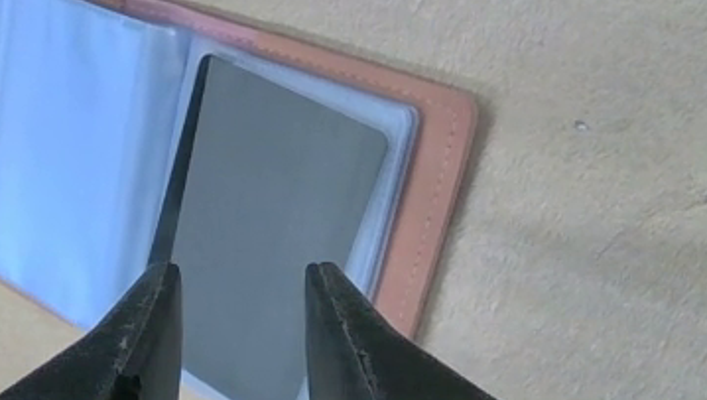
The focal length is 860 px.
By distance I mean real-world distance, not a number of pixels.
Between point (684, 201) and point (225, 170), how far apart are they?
10.5 centimetres

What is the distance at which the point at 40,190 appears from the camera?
246 mm

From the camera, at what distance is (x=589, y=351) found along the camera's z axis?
0.645 ft

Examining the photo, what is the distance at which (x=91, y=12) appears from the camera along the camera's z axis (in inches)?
8.78

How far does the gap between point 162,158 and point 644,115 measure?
0.395 feet

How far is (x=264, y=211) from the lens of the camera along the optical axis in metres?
0.21

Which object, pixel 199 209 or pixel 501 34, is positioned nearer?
pixel 501 34

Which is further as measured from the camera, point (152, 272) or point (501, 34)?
point (501, 34)

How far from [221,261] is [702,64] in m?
0.12

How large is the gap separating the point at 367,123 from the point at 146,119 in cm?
6.2

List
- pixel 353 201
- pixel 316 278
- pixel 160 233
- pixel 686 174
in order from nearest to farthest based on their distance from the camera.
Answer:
pixel 316 278 < pixel 686 174 < pixel 353 201 < pixel 160 233

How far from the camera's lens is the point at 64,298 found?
0.823 ft

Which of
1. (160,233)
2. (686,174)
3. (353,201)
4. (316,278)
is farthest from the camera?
(160,233)

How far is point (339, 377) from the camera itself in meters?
0.10

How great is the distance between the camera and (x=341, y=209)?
8.17 inches

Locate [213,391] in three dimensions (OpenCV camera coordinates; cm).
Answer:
(-3.9, 5.3, 23.6)

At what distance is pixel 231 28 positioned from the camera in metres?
0.22

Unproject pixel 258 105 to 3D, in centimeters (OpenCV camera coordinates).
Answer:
(-2.4, -2.3, 20.8)

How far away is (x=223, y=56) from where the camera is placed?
21.2 centimetres

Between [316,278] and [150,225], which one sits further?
[150,225]

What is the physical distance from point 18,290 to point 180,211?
0.07 metres

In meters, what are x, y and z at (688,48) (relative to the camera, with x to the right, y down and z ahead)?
(0.064, -0.030, 0.175)

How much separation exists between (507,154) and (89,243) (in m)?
0.12
